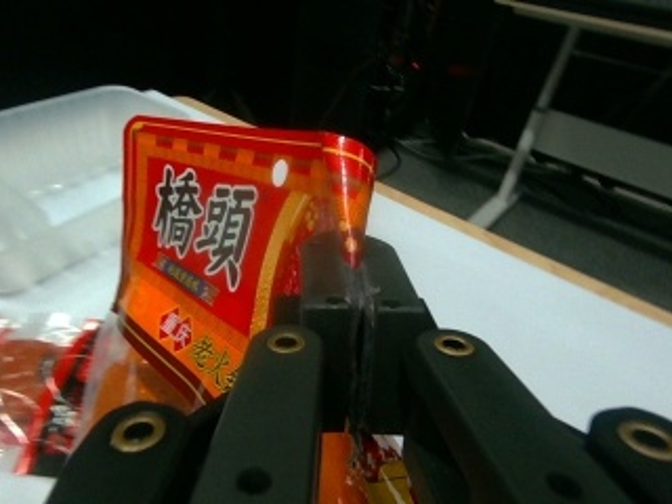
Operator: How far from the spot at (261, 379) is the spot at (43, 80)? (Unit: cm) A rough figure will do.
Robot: 140 cm
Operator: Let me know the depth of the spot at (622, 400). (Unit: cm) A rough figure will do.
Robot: 36 cm
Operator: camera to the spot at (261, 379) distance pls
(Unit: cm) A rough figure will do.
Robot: 6 cm
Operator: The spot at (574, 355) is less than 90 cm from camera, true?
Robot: yes
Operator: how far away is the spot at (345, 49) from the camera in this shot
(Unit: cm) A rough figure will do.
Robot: 157 cm
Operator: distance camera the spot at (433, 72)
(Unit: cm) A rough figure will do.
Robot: 207 cm
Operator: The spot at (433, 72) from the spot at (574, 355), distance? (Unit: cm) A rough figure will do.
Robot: 191 cm
